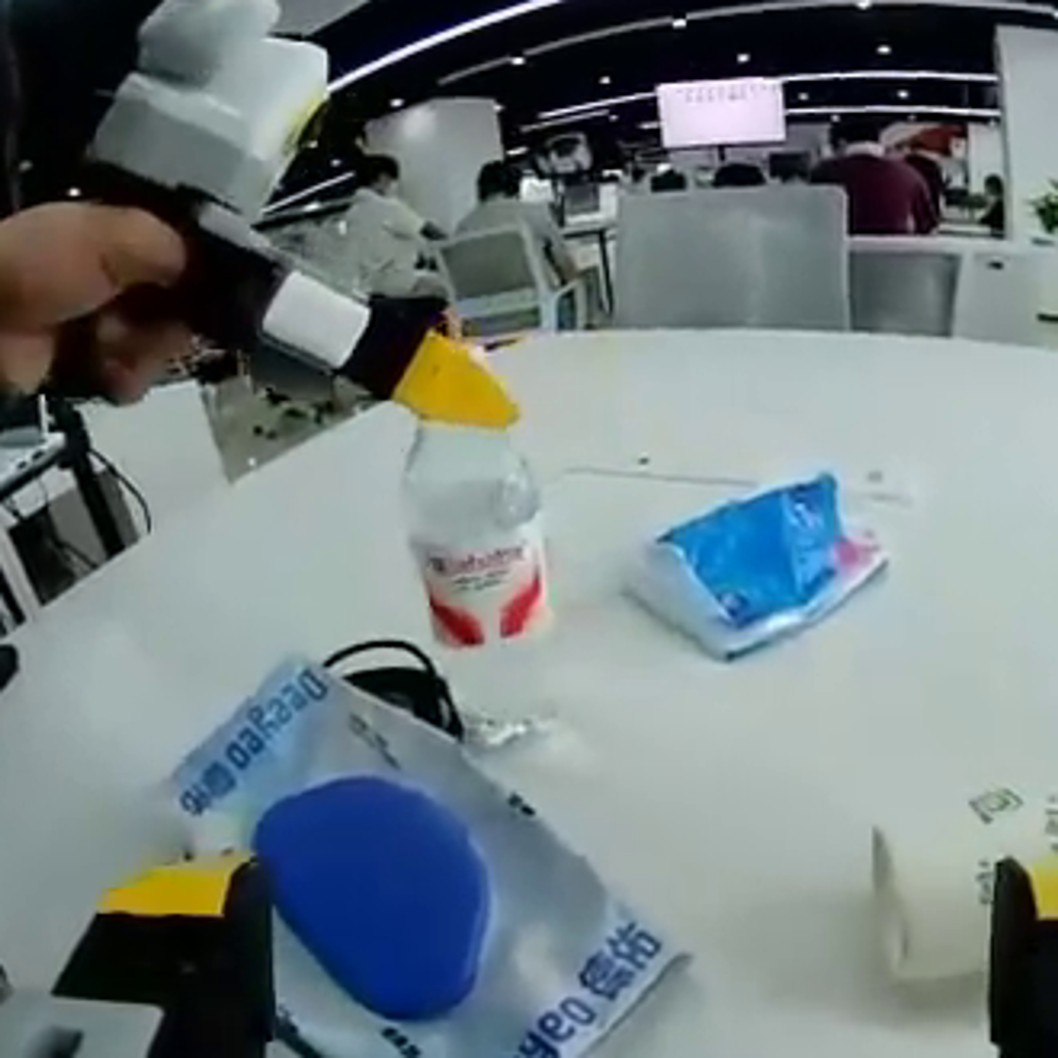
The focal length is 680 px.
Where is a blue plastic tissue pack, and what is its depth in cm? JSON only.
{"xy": [761, 569], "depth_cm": 38.7}
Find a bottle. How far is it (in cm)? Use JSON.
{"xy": [469, 488], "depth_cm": 25.1}
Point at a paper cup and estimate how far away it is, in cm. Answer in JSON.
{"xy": [931, 883], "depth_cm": 17.1}
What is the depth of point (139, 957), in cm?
6.5
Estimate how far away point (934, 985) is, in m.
0.181
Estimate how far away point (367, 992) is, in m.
0.197
